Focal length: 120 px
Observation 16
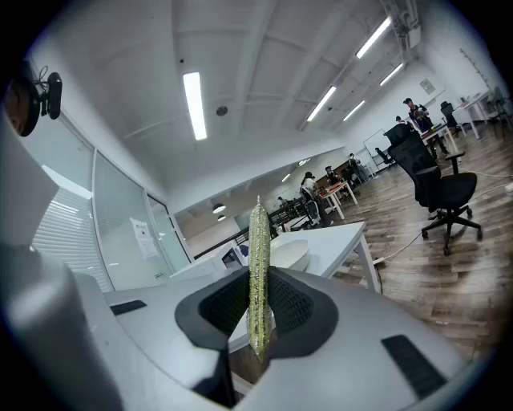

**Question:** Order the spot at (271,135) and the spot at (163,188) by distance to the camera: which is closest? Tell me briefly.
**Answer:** Looks like the spot at (163,188).

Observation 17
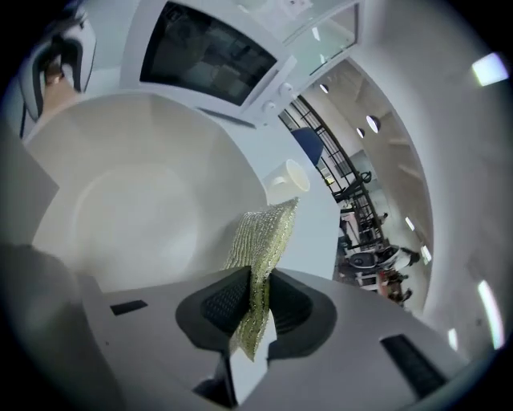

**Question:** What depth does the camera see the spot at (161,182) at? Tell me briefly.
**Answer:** 0.15 m or so.

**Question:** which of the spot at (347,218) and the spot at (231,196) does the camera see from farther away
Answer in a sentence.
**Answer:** The spot at (347,218), it's more distant.

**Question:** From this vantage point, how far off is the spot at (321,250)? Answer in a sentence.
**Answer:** It's about 0.37 m away.

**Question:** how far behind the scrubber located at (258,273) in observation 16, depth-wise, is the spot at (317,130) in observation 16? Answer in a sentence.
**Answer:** The spot at (317,130) in observation 16 sits 4.27 m further back.

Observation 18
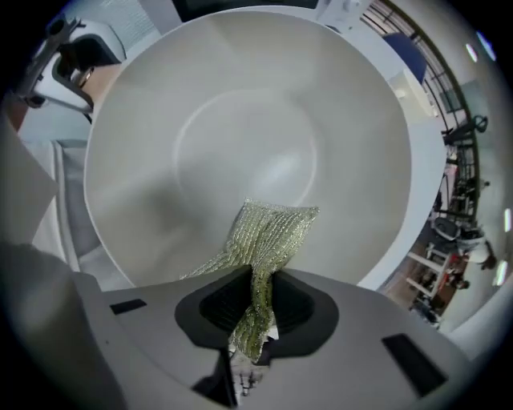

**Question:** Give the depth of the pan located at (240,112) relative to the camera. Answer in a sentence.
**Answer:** The pan located at (240,112) sits about 0.13 m away.

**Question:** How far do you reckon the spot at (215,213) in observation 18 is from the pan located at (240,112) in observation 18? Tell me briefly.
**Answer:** Looks like 0.14 m.

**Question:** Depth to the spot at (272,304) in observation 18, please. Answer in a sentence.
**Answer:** I'd say 0.09 m.

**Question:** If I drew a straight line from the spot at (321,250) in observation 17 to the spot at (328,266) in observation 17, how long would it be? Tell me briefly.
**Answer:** Best guess: 0.06 m.

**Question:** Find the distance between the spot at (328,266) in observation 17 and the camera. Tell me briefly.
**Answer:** Somewhere near 0.36 m.

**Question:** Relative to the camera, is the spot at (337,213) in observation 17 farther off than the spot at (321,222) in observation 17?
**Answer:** yes

